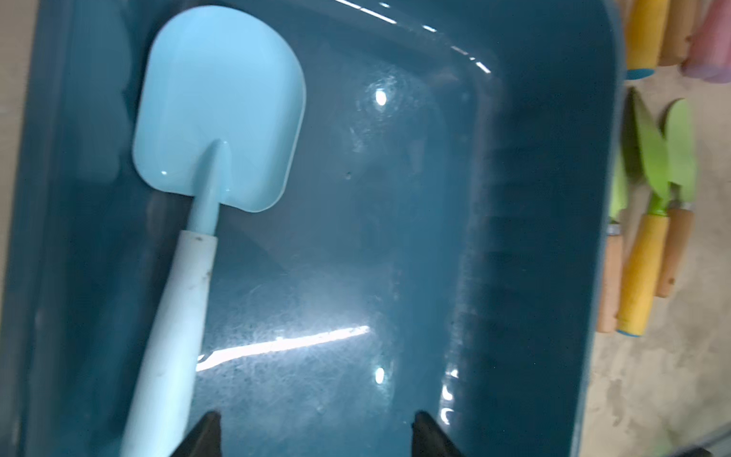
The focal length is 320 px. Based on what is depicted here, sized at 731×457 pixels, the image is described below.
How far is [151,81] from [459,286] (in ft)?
0.709

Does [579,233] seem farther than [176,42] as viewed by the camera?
Yes

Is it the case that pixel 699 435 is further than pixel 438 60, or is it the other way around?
pixel 699 435

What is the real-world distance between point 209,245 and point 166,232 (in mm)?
26

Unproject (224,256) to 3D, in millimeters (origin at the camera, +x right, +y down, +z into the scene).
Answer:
(-73, 13, 157)

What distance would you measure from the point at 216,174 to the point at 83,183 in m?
0.053

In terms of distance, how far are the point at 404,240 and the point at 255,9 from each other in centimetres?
14.6

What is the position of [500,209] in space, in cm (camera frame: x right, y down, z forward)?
(8.9, -1.3, 22.9)

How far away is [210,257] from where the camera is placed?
0.136 meters

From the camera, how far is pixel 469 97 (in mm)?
219

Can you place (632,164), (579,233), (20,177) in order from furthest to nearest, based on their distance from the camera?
(632,164)
(579,233)
(20,177)

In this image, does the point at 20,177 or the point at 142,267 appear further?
the point at 142,267

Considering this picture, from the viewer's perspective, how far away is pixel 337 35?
16.9 centimetres

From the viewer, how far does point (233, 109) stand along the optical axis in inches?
5.72

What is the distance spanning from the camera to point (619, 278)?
0.996 feet

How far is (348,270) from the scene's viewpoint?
0.638 ft

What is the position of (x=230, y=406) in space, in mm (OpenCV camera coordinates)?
(-75, 91, 170)

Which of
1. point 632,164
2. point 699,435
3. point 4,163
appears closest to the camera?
point 4,163

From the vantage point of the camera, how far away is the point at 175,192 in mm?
138

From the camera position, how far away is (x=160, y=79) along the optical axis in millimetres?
129

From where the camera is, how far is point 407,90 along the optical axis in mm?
196

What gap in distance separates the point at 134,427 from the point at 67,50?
127mm

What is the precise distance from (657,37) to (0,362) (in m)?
0.444
